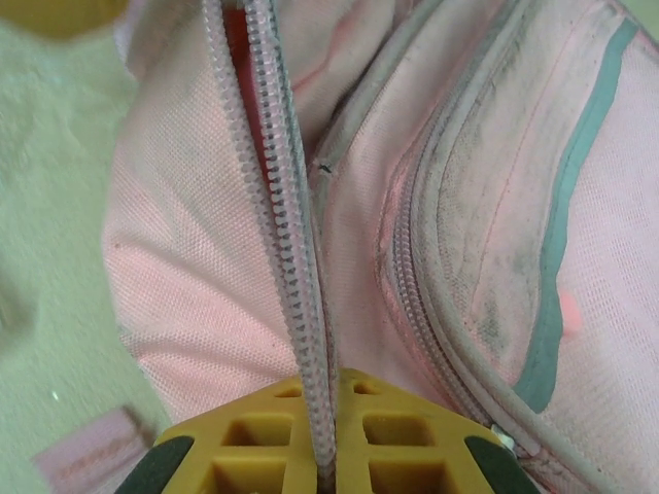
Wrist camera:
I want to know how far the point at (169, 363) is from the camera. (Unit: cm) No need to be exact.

9 cm from the camera.

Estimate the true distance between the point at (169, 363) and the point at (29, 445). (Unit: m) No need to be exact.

Best guess: 0.07 m.

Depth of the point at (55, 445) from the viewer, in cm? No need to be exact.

About 12 cm from the camera.

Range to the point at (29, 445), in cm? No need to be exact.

The depth is 12 cm.

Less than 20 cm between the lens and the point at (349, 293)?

Yes.

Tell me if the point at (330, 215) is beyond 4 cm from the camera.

Yes.

